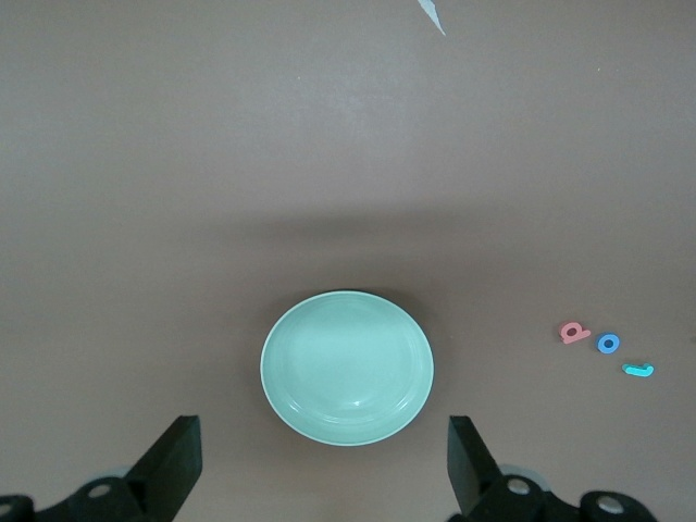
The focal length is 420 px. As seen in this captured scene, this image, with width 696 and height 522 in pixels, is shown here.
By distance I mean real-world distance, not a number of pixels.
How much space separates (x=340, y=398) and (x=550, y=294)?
0.28 m

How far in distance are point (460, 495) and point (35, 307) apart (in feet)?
1.78

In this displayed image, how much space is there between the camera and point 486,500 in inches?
3.95

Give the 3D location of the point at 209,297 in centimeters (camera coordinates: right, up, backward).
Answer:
(-16.4, -3.7, -48.8)

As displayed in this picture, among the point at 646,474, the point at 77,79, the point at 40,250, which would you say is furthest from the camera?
the point at 646,474

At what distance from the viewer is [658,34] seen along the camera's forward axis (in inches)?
16.22

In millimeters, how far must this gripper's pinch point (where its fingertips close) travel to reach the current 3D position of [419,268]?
329

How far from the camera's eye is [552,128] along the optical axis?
0.44m

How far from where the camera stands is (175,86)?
42.8cm

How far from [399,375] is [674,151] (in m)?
0.39

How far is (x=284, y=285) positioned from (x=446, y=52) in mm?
298

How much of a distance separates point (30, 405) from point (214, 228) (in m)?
0.34

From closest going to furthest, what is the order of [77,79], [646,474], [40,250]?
[77,79], [40,250], [646,474]

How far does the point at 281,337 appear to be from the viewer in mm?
484

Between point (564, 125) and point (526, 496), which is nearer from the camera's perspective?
point (526, 496)

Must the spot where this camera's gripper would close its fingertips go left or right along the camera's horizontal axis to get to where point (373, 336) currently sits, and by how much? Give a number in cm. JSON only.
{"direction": "right", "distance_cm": 3.6}

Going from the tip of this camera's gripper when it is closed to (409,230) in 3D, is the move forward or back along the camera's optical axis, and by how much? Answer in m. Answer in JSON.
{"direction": "forward", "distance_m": 0.301}

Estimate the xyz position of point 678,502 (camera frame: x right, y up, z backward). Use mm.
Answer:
(434, -315, -558)

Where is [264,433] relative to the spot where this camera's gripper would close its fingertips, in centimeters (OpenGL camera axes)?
(-10.0, -15.1, -37.1)

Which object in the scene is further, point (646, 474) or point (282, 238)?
point (646, 474)

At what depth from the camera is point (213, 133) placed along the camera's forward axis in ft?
1.44

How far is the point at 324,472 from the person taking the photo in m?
0.55

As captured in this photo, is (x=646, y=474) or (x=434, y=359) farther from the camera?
(x=646, y=474)

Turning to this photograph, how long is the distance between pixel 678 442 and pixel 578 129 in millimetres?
420

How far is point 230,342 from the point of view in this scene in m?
0.50

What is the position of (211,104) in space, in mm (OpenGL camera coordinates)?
(-144, 166, -432)

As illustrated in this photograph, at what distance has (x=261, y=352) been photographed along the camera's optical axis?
50.5cm
